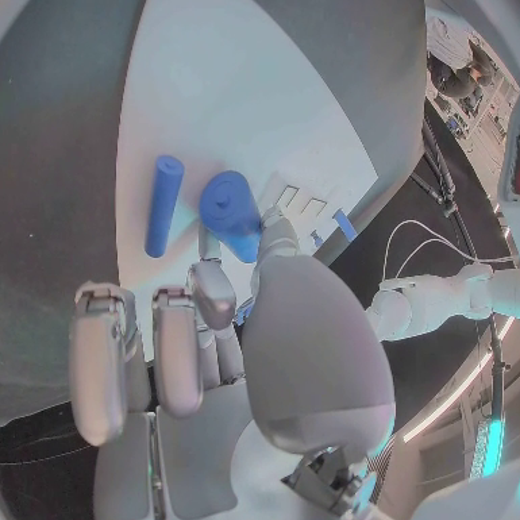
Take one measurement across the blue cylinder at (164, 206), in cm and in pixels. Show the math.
Actual size ≈ 4.9 cm
Edges: (157, 257), (171, 157)
Apparent size = √((171 - 157)² + (257 - 157)²) = 101 px
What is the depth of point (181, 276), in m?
0.165
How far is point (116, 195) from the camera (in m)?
0.076
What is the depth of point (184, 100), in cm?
6.2
